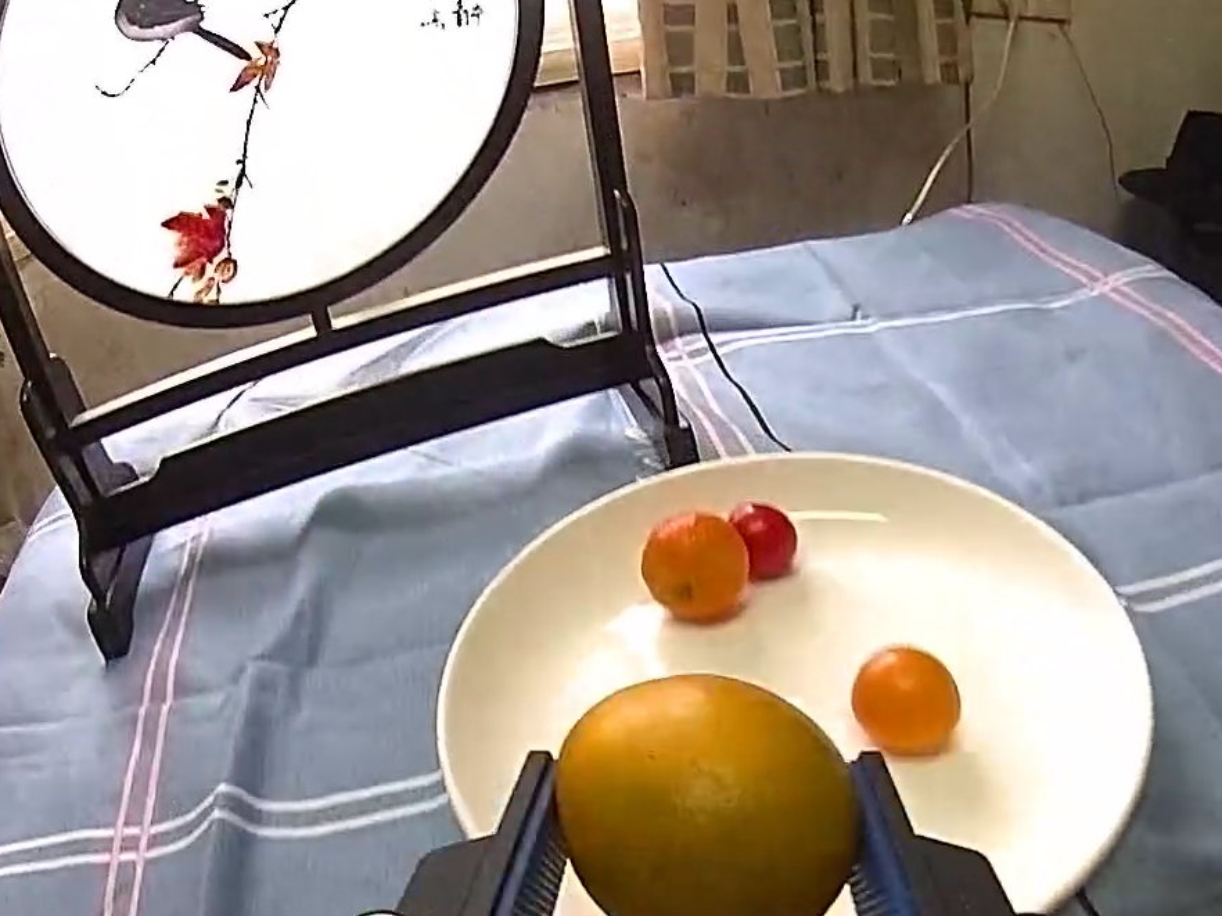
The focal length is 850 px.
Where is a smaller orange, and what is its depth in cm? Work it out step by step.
Pixel: (902, 690)
Edge pixels: (906, 646), (906, 755)
Apparent span = 755 - 646 = 109 px
Real span ~ 3.8 cm
Distance from the camera = focal length * real span / apparent span = 850 * 3.8 / 109 = 29.6 cm
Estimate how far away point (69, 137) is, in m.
0.289
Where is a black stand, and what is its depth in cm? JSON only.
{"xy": [125, 509], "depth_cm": 41.7}
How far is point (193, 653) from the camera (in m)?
0.371
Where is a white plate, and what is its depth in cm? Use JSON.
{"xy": [909, 552], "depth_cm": 36.9}
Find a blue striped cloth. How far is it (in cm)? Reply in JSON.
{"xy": [216, 796], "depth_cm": 28.5}
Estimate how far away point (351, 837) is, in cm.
28.7
